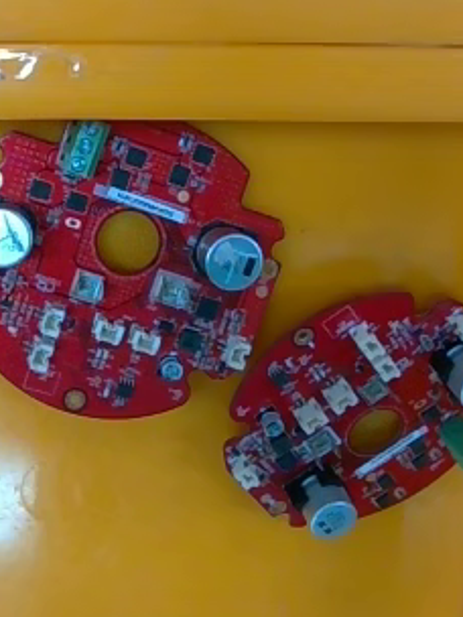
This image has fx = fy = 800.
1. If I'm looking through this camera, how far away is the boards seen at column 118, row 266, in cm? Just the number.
23.7
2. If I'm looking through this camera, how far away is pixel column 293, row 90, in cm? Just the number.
16.1
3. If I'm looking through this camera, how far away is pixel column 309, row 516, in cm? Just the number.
26.2
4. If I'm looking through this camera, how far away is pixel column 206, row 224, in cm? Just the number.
23.3
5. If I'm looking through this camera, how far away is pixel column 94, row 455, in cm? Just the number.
26.4
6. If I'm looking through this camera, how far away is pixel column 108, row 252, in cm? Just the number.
23.5
